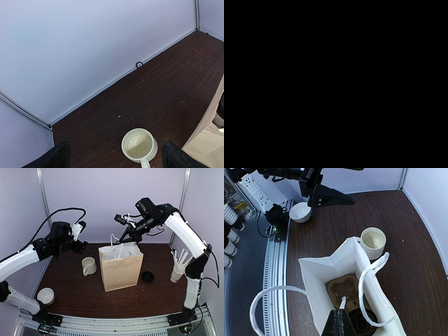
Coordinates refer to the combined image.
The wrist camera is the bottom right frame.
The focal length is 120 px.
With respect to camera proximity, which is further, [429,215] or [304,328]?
[429,215]

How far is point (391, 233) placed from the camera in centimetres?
49.5

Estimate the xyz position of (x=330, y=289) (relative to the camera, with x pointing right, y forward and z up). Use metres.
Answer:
(-0.026, 0.388, -0.131)

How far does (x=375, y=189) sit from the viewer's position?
0.685m

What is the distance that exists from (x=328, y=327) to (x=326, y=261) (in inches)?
5.73

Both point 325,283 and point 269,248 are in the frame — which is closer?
point 325,283

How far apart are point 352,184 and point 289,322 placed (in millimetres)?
779

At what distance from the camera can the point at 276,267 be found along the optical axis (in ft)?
1.591

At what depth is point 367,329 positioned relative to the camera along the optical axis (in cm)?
24.4

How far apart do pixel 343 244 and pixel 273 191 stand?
68.6cm

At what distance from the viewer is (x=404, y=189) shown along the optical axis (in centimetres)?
63.1

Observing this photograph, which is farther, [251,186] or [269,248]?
[269,248]

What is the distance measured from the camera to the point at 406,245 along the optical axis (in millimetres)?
460

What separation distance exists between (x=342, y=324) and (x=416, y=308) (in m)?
0.440

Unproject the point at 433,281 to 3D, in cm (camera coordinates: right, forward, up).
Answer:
(40.2, 37.6, -12.6)

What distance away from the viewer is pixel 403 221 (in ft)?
1.694

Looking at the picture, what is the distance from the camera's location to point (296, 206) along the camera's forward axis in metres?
0.557
